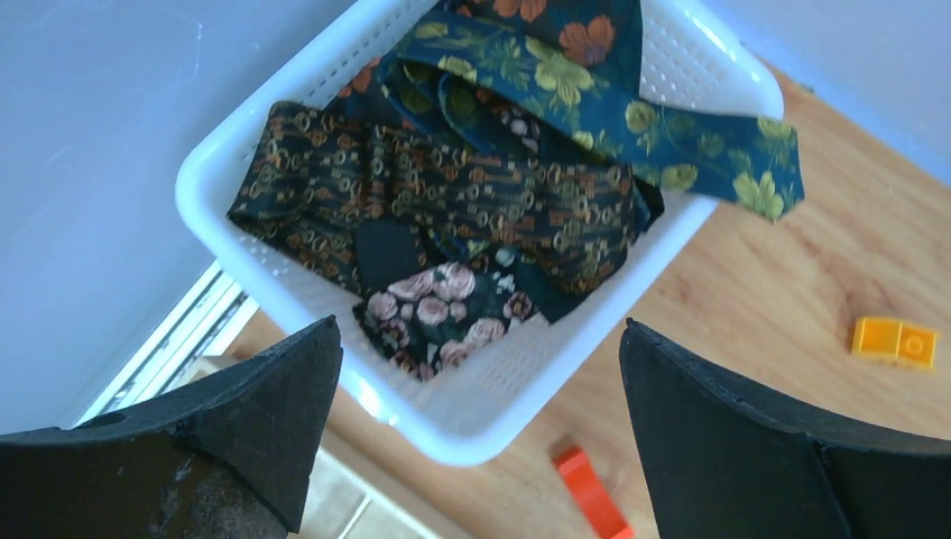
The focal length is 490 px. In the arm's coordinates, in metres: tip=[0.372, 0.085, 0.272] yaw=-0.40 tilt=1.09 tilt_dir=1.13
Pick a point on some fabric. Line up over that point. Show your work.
Fabric: pixel (446, 311)
Spot straight below the gripper: (453, 355)
Gap right in the image ~ -0.006 m
Gap up in the image ~ 0.033 m
Image right, in the arm's axes = (cos(yaw), sin(yaw)) = (cos(-0.40), sin(-0.40)) = (0.921, -0.389)
Image up, in the arm's axes = (-sin(yaw), cos(yaw)) = (0.389, 0.921)
Move = gap right * image right + gap up * image up = -0.006 * (0.921, -0.389) + 0.033 * (0.389, 0.921) = (0.007, 0.033) m
New position = tip + move = (0.372, 0.085) + (0.007, 0.033) = (0.379, 0.118) m
Length of the move = sqrt(0.007**2 + 0.033**2) = 0.034 m
Lined up before the move (within 0.02 m)? 0.034 >= 0.02, so no
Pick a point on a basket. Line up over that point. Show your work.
Basket: pixel (460, 414)
Spot straight below the gripper: (453, 355)
Gap right in the image ~ 0.004 m
Gap up in the image ~ -0.040 m
Image right, in the arm's axes = (cos(yaw), sin(yaw)) = (cos(-0.40), sin(-0.40)) = (0.921, -0.389)
Image up, in the arm's axes = (-sin(yaw), cos(yaw)) = (0.389, 0.921)
Move = gap right * image right + gap up * image up = 0.004 * (0.921, -0.389) + (-0.040) * (0.389, 0.921) = (-0.012, -0.038) m
New position = tip + move = (0.372, 0.085) + (-0.012, -0.038) = (0.360, 0.047) m
Length of the move = sqrt((-0.012)**2 + (-0.038)**2) = 0.040 m
Lined up before the move (within 0.02 m)? 0.040 >= 0.02, so no
